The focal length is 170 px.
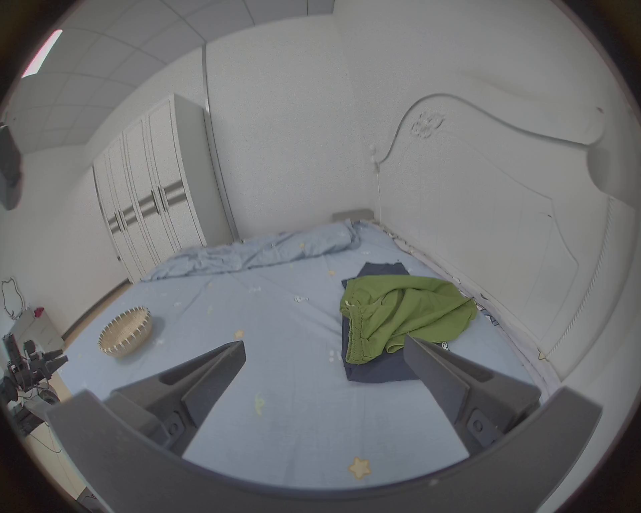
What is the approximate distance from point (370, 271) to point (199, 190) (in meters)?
1.638

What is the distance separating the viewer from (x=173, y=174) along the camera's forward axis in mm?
1146

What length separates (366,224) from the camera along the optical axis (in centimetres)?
123.2

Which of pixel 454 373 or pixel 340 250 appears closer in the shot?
pixel 454 373

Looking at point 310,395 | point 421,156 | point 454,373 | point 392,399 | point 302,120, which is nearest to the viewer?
point 454,373

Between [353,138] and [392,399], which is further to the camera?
[353,138]

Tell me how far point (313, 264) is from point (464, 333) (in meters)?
0.646

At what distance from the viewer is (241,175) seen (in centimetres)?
165.8

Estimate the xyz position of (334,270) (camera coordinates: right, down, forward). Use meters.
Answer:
(0.063, 0.057, 0.737)

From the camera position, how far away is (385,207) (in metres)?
1.108

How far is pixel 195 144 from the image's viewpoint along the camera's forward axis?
1267 mm

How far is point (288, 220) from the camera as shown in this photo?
186.9cm

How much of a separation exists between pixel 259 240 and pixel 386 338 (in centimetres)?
96.3

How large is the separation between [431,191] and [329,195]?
130.3 centimetres

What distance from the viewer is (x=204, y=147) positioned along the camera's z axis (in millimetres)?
1398

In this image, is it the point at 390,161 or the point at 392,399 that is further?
the point at 390,161

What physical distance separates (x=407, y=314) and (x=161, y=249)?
215.9 centimetres

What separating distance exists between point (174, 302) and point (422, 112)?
133.4cm

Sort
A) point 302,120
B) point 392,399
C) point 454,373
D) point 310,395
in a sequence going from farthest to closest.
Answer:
point 302,120
point 310,395
point 392,399
point 454,373

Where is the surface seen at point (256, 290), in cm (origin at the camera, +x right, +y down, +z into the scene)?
(-26.4, 13.7, 68.7)

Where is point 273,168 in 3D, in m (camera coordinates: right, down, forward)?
(-0.483, -0.921, 1.645)

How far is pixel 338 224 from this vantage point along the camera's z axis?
1.084m

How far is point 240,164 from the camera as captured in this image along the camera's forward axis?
63.33 inches
